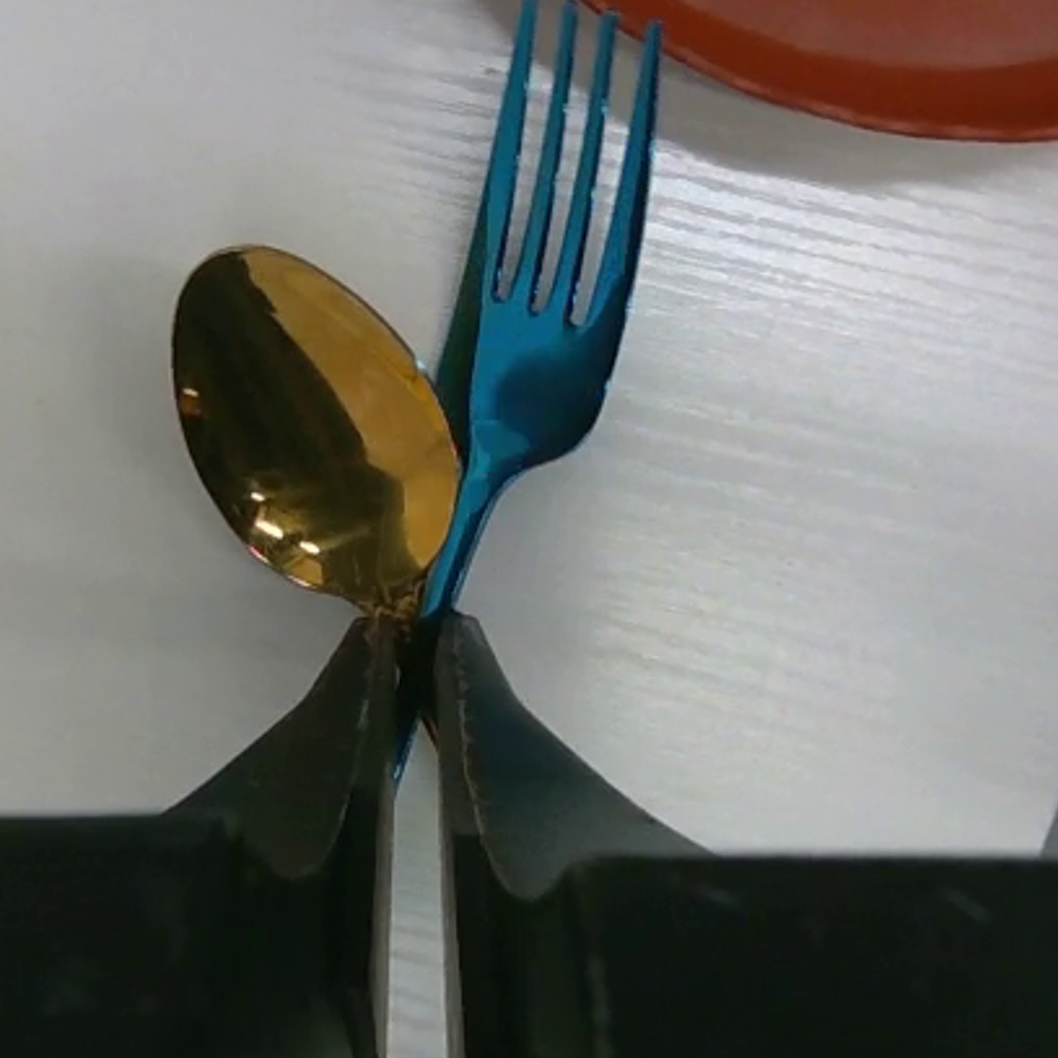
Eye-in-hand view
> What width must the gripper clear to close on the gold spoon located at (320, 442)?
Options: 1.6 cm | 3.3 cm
3.3 cm
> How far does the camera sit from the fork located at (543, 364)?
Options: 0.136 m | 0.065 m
0.136 m
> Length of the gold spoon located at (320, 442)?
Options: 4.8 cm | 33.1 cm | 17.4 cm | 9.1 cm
4.8 cm
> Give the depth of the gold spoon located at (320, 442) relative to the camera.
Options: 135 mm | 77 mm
135 mm
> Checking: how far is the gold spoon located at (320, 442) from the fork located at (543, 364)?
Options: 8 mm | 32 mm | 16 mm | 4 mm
32 mm
